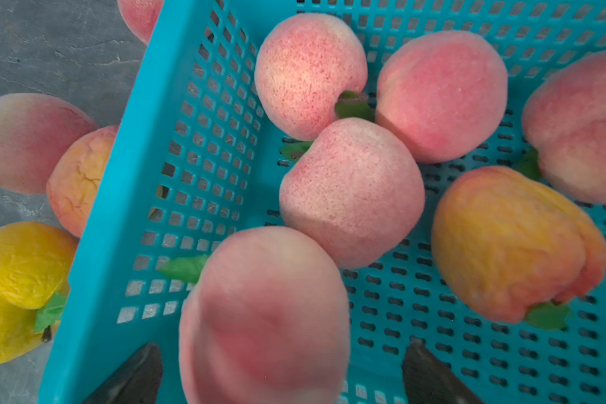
Input: How far must the fingertips go to be at the blurred pink peach?
Output: 0.009 meters
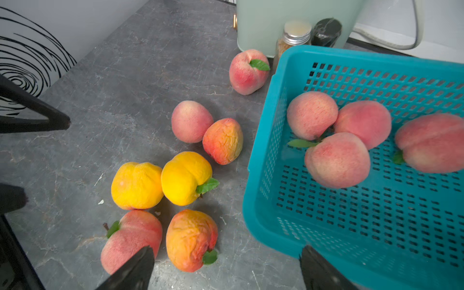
Input: How far must the fingertips go to be at the orange-red peach?
A. 0.133 meters B. 0.255 meters
Output: A
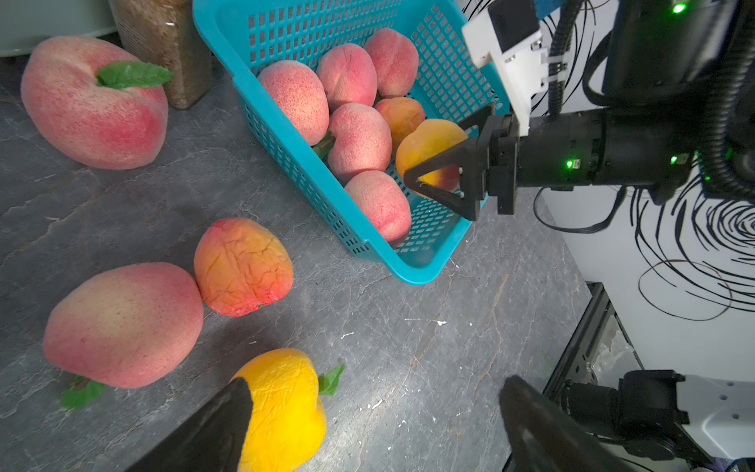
Input: How far must the fingertips go to be at the orange-red peach at pixel (243,267)?
A. 0.032 meters B. 0.016 meters C. 0.066 meters D. 0.137 meters
Output: D
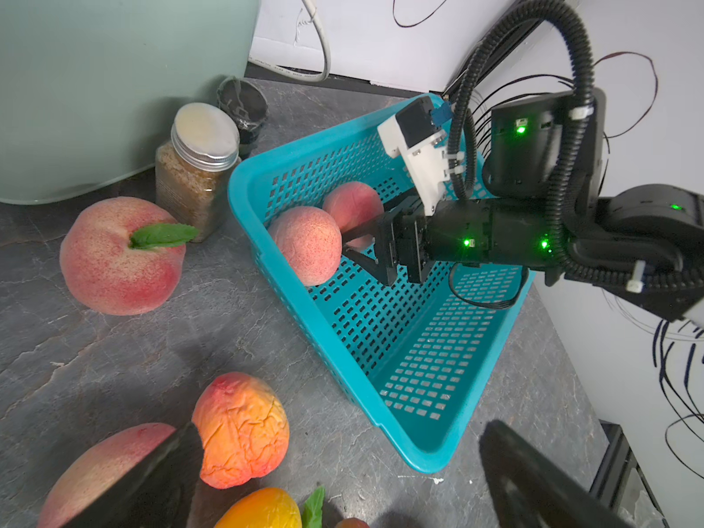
Input: How far must the fingertips go to be at the leaf?
A. 0.044 meters B. 0.185 meters C. 0.021 meters D. 0.090 meters
Output: B
